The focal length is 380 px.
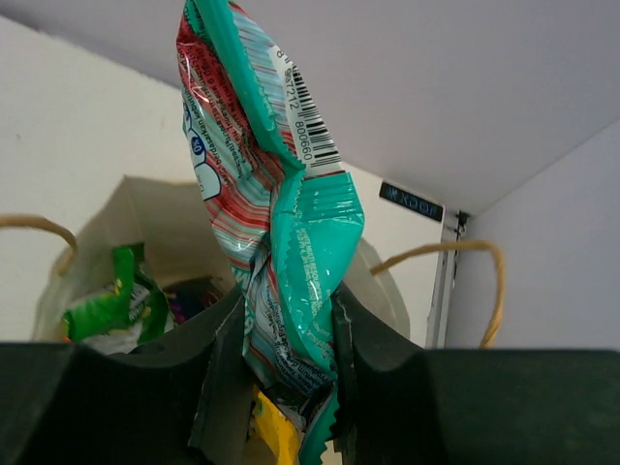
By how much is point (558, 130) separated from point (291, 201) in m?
0.480

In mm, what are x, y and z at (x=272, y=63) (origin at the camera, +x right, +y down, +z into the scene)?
(-10, -45, 97)

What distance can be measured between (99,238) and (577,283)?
0.432 m

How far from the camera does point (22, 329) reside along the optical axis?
39.8 centimetres

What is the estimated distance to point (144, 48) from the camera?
0.536 metres

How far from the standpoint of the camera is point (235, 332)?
9.3 cm

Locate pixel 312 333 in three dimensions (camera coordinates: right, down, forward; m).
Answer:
(0.000, 0.022, 0.088)

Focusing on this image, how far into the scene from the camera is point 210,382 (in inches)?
2.59

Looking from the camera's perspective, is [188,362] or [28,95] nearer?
[188,362]

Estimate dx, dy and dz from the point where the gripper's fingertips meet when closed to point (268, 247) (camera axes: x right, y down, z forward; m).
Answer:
(-0.004, -0.014, -0.052)

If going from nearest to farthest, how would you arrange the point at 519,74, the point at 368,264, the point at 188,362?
the point at 188,362
the point at 368,264
the point at 519,74

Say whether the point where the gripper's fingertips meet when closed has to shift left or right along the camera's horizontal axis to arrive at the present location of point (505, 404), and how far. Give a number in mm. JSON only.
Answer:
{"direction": "right", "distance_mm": 23}

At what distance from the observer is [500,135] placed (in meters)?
0.482

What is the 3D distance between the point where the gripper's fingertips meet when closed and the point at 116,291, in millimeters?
113

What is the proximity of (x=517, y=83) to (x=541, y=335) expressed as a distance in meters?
0.278

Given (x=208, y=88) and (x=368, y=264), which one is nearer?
(x=208, y=88)

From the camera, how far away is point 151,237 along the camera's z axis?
0.819 feet

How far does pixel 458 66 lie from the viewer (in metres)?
0.422

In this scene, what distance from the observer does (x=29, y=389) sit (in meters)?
0.032

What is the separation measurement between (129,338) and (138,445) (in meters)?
0.200

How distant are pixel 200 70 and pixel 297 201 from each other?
4.0 centimetres

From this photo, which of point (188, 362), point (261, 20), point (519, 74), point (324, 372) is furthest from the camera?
point (261, 20)

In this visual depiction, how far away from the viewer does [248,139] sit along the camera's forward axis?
0.096 meters

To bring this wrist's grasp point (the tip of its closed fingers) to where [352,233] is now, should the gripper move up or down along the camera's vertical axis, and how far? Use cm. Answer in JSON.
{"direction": "up", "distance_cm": 1.8}

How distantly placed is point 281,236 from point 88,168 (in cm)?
49.3

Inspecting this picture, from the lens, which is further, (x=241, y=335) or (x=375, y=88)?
(x=375, y=88)

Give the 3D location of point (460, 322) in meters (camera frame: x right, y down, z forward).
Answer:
(0.219, 0.122, 0.552)
